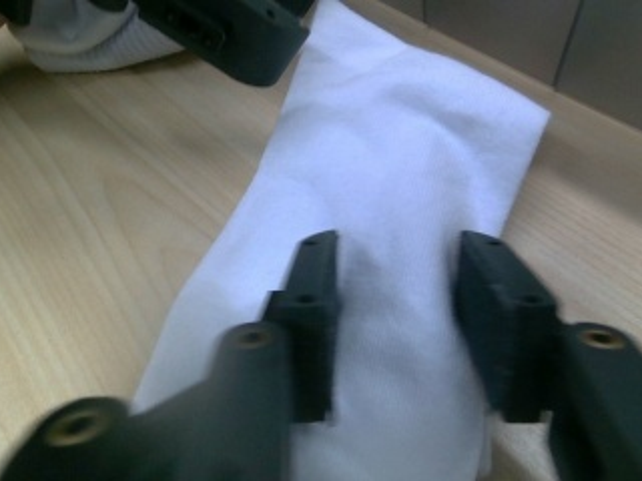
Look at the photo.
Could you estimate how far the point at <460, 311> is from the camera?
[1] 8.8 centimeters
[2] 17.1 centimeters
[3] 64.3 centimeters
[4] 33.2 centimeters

[1] 8.8 centimeters

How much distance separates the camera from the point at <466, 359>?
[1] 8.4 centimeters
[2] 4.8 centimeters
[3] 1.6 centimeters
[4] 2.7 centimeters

[1] 8.4 centimeters

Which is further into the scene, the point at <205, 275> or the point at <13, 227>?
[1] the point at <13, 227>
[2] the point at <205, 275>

[1] the point at <13, 227>

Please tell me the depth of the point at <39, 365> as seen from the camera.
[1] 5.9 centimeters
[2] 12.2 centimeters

[2] 12.2 centimeters

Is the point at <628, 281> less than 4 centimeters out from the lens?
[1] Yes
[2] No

[2] No

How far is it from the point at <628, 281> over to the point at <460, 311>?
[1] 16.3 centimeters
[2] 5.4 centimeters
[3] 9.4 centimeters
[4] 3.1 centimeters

[2] 5.4 centimeters

